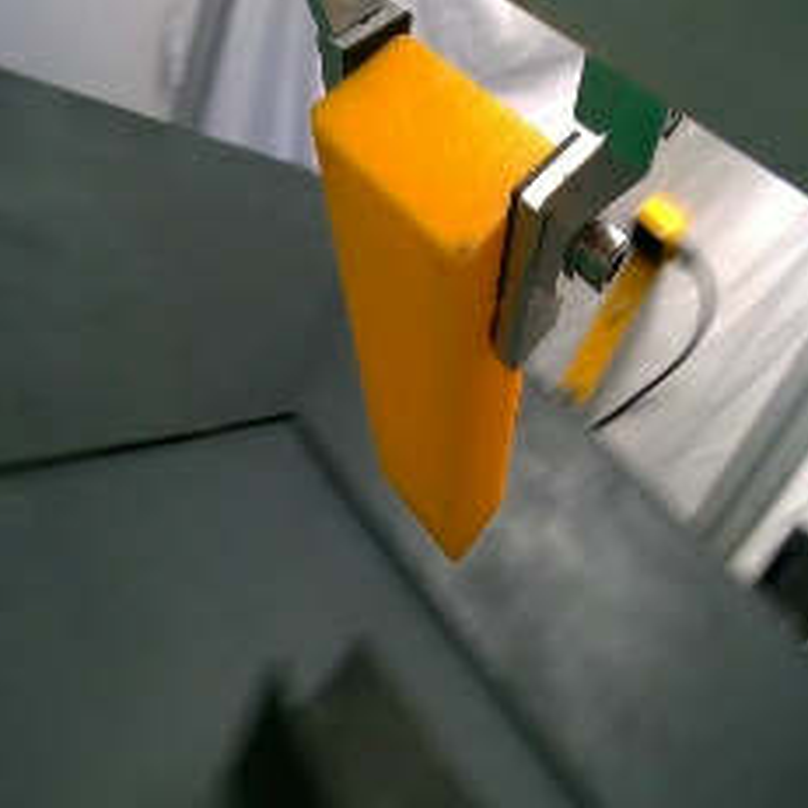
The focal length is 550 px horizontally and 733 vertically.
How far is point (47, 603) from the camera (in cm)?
32.2
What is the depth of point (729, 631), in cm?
46.7
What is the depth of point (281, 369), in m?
0.564
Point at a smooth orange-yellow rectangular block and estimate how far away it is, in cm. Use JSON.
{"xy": [421, 166], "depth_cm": 11.2}
